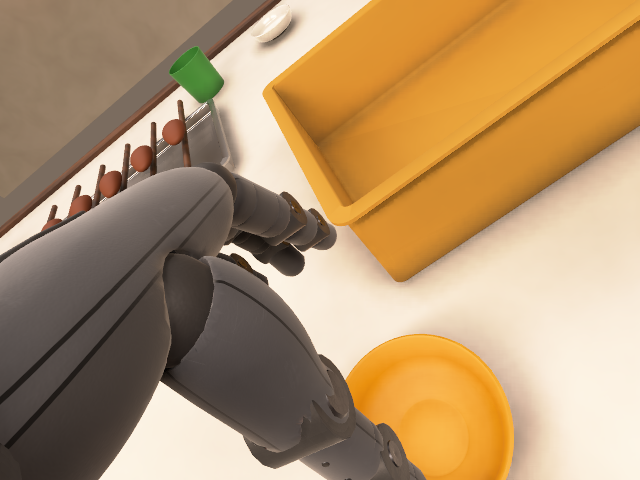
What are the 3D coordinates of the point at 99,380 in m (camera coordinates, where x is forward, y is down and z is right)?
(0.060, 0.021, -0.032)

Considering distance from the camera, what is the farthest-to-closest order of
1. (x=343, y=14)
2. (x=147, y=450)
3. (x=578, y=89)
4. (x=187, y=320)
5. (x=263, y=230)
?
(x=343, y=14) > (x=147, y=450) > (x=578, y=89) > (x=263, y=230) > (x=187, y=320)

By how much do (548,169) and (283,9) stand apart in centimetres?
90.9

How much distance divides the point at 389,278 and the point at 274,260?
0.264m

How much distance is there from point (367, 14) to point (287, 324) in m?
0.571

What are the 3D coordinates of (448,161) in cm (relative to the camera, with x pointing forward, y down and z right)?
(35.2, -6.7, 11.0)

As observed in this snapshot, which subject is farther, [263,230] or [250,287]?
[263,230]

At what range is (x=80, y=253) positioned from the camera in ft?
0.233

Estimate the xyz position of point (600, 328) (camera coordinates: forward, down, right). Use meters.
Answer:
(0.322, 0.069, 0.219)

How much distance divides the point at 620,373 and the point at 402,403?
16.5 cm

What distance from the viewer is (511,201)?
0.408 meters

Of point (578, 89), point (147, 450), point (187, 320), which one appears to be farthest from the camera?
point (147, 450)

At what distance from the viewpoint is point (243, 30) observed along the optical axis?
122.6cm

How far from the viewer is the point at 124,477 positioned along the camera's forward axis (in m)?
0.500

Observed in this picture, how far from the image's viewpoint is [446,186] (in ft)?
1.211

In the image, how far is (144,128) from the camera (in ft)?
4.022

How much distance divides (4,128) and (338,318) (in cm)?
585.6

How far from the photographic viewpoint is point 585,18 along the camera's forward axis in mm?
504

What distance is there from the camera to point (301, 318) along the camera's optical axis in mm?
491

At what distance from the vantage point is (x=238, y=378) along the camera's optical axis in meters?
0.087

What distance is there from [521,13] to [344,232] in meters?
0.397

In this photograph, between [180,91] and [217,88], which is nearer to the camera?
[217,88]

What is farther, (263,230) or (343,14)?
(343,14)
